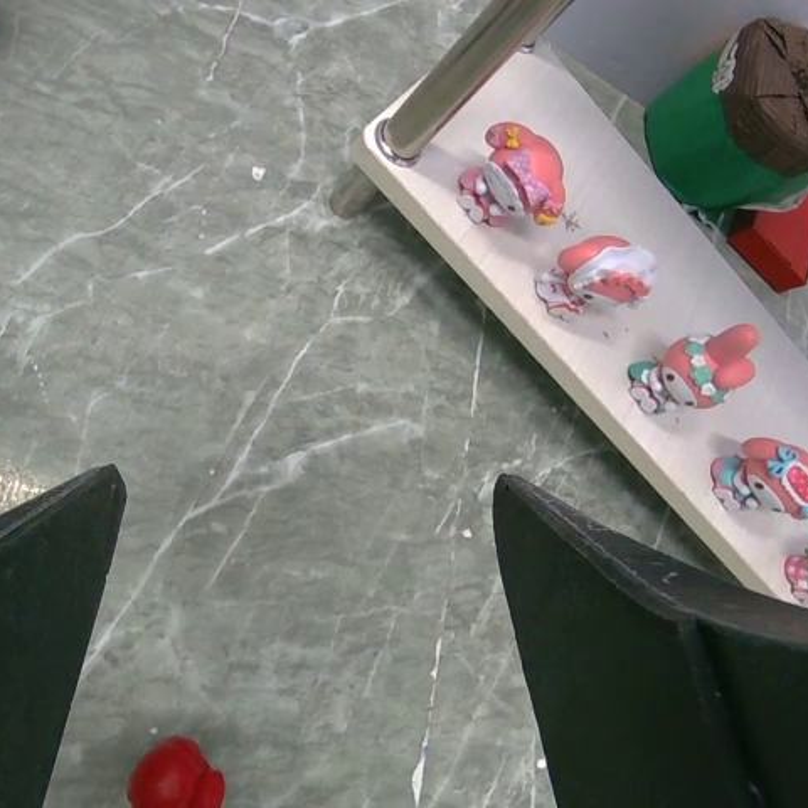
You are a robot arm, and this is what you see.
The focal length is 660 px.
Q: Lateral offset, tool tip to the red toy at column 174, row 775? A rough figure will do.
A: Something like 2 inches to the left.
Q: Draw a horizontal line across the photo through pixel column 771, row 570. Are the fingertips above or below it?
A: In the photo, the fingertips are above pixel column 771, row 570.
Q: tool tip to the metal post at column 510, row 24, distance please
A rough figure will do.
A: 10 inches in a straight line.
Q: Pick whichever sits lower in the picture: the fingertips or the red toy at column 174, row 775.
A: In the picture, the red toy at column 174, row 775 appears lower than the fingertips.
